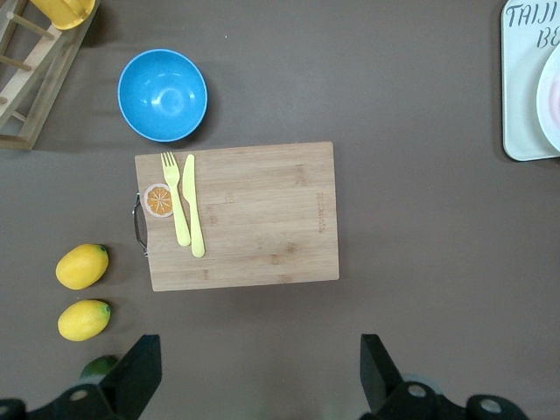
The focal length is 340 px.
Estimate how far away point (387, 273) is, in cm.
60.5
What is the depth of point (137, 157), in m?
0.56
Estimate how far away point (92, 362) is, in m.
0.60
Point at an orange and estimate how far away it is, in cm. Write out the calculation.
Location: (158, 205)
Edge pixels: (156, 184), (159, 217)
Size in pixels = sqrt((159 - 156)^2 + (217 - 184)^2) = 33 px
True size: about 5.6 cm
Depth = focal length * true size / size in pixels = 340 * 5.6 / 33 = 57.7 cm
